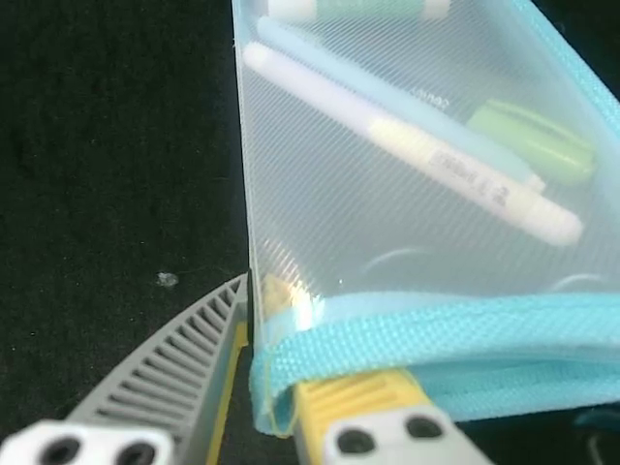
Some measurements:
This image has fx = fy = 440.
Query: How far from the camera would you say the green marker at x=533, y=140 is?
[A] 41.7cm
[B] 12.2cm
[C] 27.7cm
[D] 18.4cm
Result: [D]
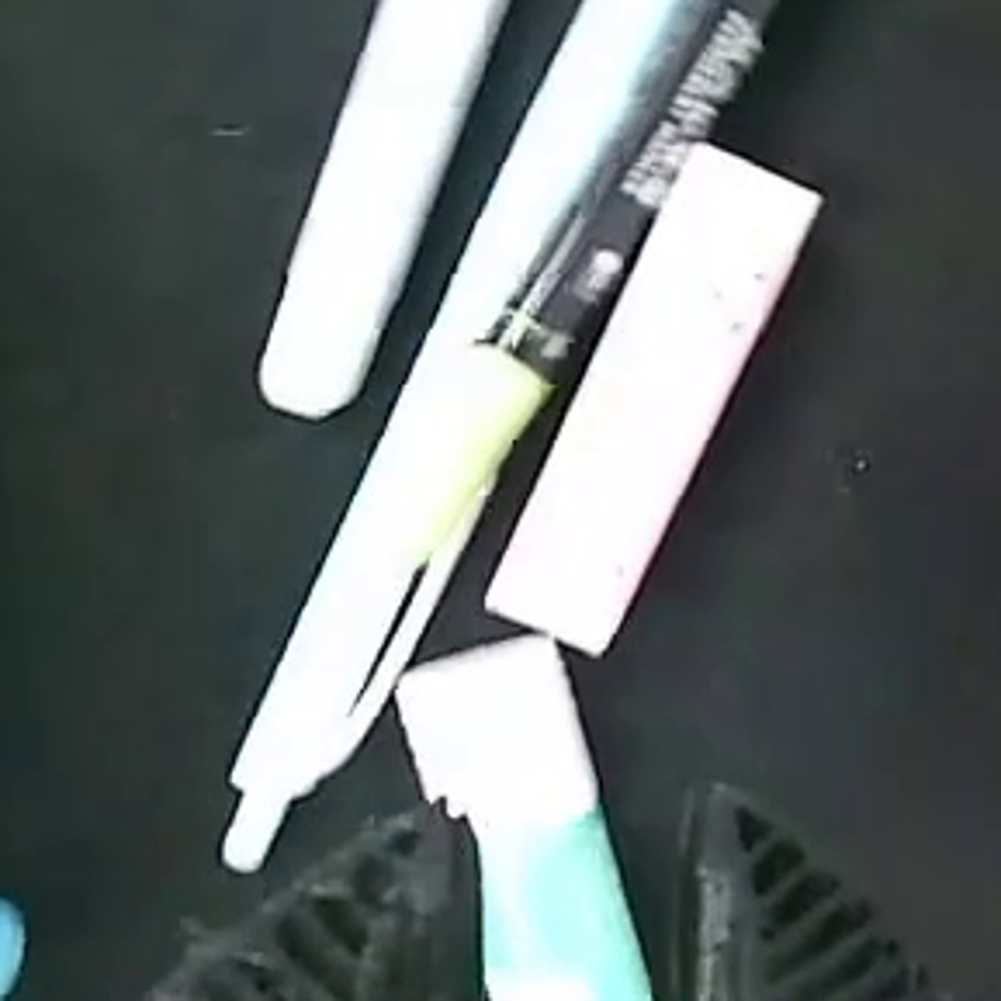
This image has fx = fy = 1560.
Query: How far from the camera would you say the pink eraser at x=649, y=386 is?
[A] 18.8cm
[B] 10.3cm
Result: [A]
